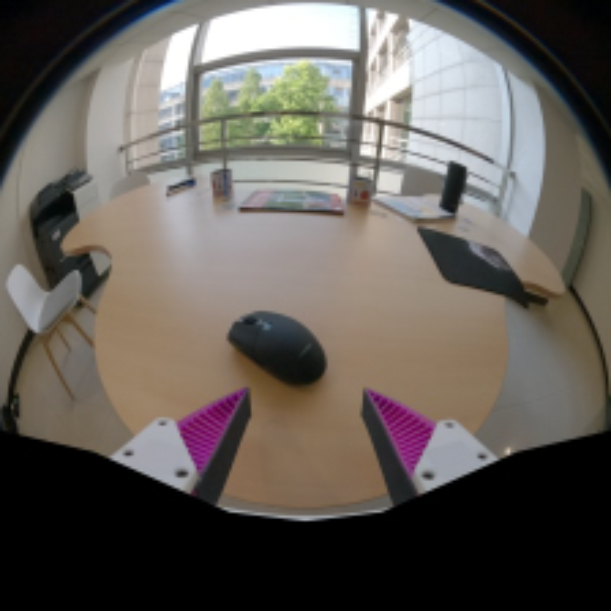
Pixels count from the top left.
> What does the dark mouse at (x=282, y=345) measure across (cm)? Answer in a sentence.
The true width of the dark mouse at (x=282, y=345) is 5.6 centimeters.
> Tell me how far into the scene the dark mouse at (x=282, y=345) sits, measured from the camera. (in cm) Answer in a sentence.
In camera coordinates, the dark mouse at (x=282, y=345) has a depth of 21.9 centimeters.
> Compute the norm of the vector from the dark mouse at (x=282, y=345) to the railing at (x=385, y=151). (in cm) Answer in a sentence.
The direct distance between the dark mouse at (x=282, y=345) and the railing at (x=385, y=151) works out to 199.9 centimeters.
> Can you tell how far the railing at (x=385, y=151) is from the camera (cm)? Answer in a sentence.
The camera sees the railing at (x=385, y=151) at a depth of 158.1 centimeters.
